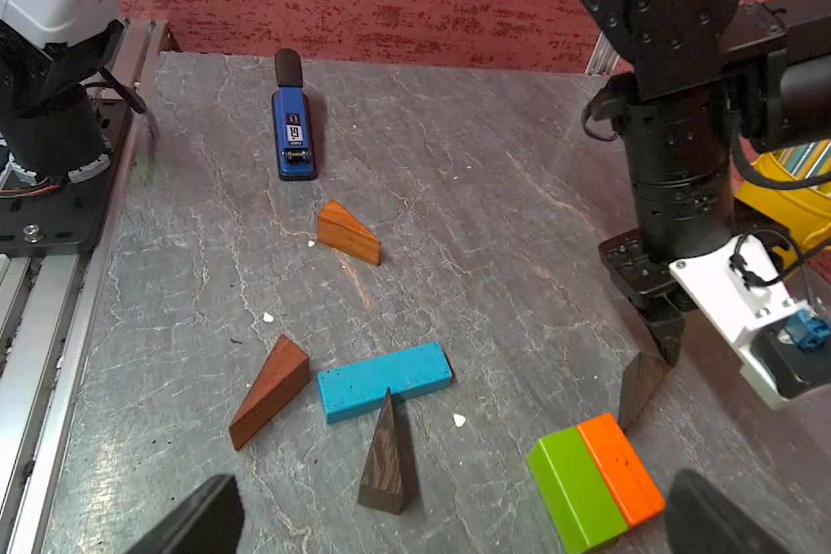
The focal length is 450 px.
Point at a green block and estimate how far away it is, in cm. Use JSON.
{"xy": [589, 522], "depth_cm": 25.9}
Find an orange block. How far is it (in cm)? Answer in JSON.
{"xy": [638, 498], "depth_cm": 27.3}
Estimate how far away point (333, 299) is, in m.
0.36
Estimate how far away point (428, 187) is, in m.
0.49
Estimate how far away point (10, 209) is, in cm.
34.6
